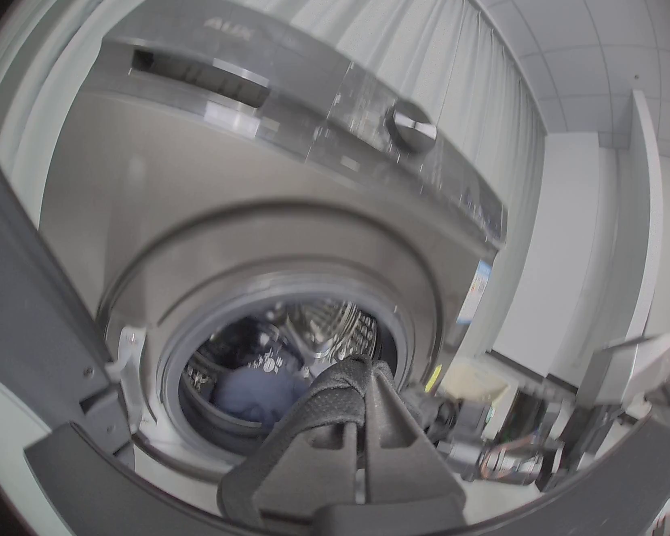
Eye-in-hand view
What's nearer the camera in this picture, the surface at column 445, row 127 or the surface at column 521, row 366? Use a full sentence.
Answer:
Weighing the surface at column 445, row 127 against the surface at column 521, row 366 for camera distance, the nearer is the surface at column 445, row 127.
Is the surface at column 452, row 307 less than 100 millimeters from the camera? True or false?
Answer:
false
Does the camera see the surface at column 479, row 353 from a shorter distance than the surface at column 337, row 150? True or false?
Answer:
false
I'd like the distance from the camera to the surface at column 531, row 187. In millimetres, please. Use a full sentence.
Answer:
The surface at column 531, row 187 appears at a camera distance of 1490 millimeters.
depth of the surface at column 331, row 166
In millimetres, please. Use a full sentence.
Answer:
The picture puts the surface at column 331, row 166 at a depth of 161 millimeters.
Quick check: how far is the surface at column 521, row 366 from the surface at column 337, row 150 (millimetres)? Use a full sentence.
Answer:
The distance from the surface at column 521, row 366 to the surface at column 337, row 150 is 2551 millimeters.
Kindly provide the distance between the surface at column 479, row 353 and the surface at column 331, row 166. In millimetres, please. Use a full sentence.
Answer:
Measured point to point, the surface at column 479, row 353 and the surface at column 331, row 166 are 2339 millimeters apart.
